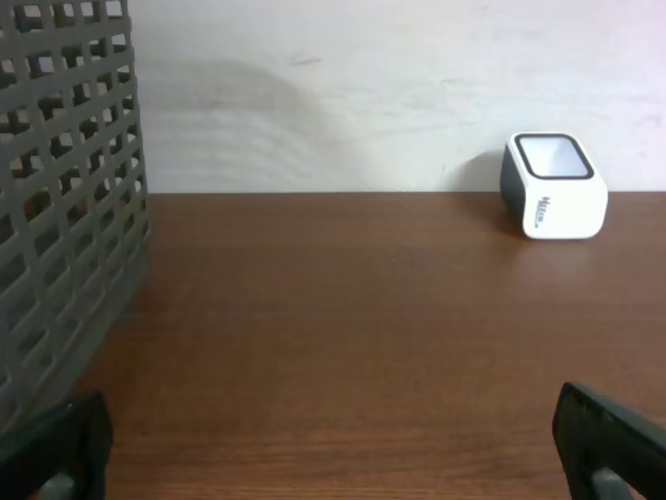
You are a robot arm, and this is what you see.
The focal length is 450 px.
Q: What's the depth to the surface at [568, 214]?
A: 49.0 cm.
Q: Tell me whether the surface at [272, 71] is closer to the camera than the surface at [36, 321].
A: Nope.
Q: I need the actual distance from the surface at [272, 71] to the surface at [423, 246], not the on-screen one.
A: 28.8 cm.
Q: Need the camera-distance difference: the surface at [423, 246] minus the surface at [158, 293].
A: 7.5 cm.
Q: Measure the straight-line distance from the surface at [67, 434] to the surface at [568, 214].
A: 51.6 cm.
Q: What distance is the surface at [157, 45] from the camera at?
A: 55.3 cm.
